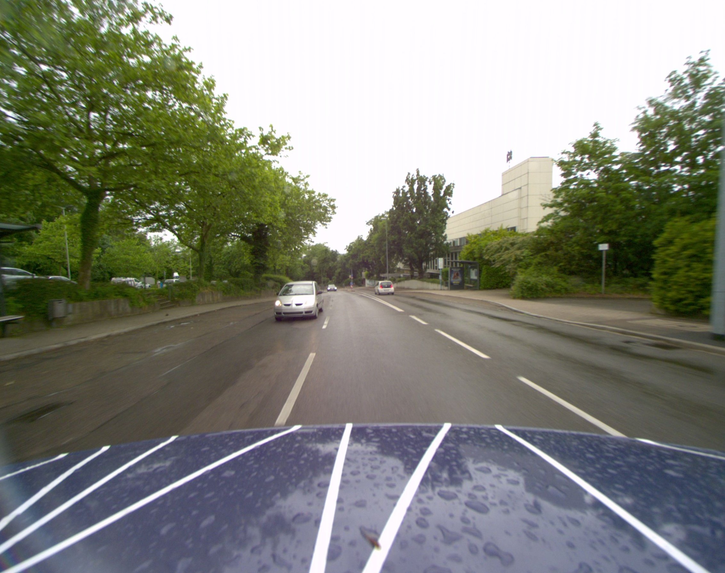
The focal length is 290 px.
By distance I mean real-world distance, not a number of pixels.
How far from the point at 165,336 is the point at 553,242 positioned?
65.2ft

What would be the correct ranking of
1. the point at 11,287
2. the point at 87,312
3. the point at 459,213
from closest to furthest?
the point at 11,287 < the point at 87,312 < the point at 459,213

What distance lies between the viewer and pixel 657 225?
14454mm

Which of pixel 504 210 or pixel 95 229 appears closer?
pixel 95 229

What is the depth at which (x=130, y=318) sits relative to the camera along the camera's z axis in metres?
11.9

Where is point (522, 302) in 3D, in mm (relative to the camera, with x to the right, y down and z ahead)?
(8599, 828, 16227)

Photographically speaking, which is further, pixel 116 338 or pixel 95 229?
pixel 95 229

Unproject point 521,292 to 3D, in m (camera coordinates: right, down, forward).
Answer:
(9.02, 0.35, 17.09)

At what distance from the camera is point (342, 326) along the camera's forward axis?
33.3 ft

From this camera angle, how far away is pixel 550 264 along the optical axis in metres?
17.6

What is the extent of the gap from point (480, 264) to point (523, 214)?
12.9m

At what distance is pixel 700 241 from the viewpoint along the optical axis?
28.0ft

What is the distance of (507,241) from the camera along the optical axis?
68.5ft

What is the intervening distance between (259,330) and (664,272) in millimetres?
13103

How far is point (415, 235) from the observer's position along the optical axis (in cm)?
3626

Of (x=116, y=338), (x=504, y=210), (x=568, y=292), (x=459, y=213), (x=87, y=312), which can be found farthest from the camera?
(x=459, y=213)

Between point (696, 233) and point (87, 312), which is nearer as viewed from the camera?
point (696, 233)

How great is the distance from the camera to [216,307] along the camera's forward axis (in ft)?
55.8

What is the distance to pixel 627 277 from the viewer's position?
1811cm

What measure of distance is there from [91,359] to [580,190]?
22.1 metres

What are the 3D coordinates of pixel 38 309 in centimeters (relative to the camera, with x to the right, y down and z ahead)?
(-1012, 71, 864)

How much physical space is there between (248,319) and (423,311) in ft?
26.8

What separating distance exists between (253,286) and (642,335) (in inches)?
965
